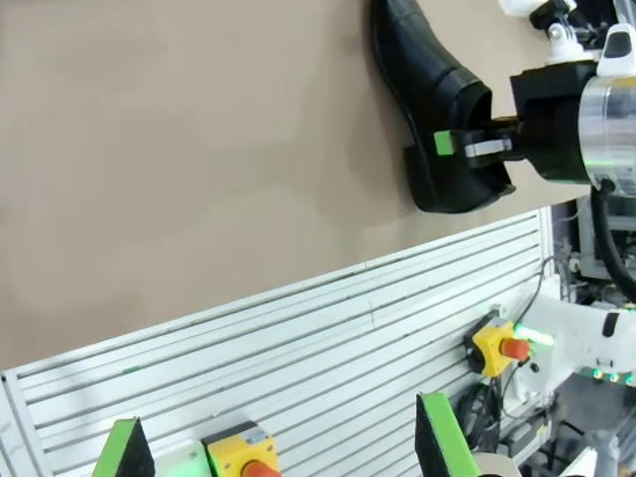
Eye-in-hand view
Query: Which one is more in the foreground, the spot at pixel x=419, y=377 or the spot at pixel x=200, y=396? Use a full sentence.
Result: From the camera's viewpoint, the closer of the spot at pixel x=419, y=377 and the spot at pixel x=200, y=396 is the spot at pixel x=200, y=396.
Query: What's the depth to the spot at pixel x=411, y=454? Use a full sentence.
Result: The z-distance from the camera to the spot at pixel x=411, y=454 is 78.0cm.
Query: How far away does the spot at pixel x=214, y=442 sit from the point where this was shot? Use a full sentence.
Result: From the lens, the spot at pixel x=214, y=442 is about 55.1cm away.
